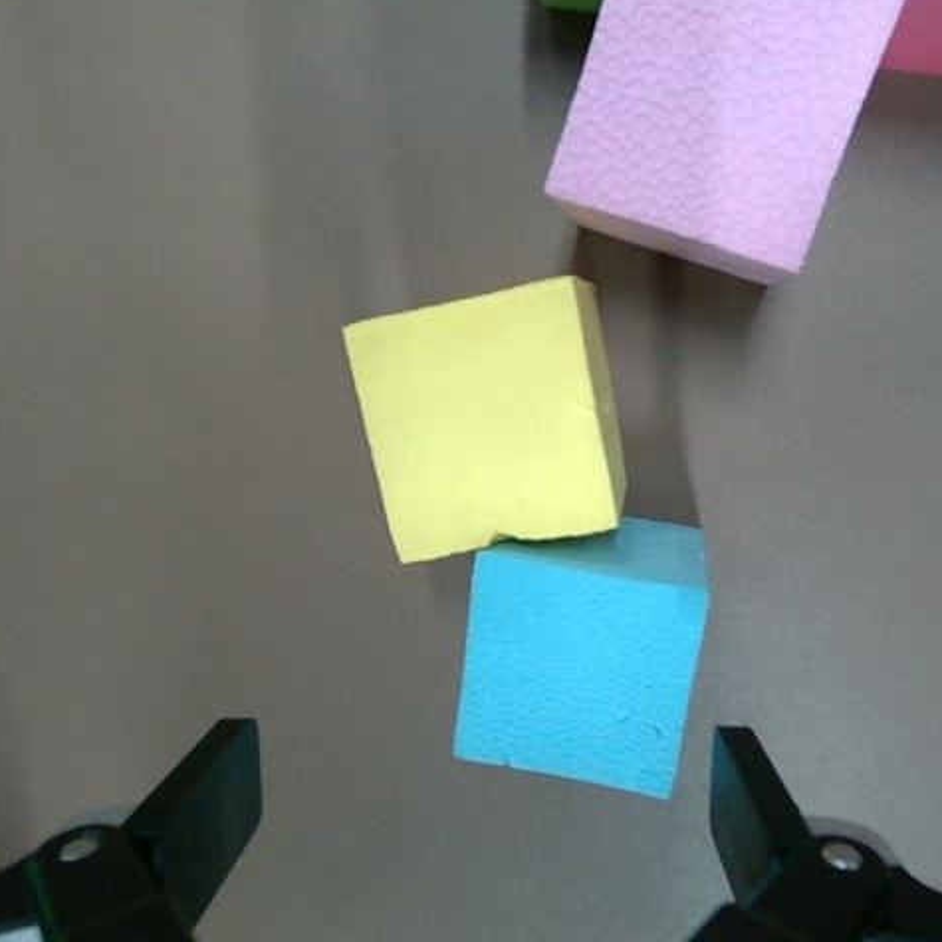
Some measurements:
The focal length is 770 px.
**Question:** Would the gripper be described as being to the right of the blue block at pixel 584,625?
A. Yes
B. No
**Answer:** B

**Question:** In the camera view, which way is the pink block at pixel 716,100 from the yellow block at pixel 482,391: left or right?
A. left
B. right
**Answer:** B

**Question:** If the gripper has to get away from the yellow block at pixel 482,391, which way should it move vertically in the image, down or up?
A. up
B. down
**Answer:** B

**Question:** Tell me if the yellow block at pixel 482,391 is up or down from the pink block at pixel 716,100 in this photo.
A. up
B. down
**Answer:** B

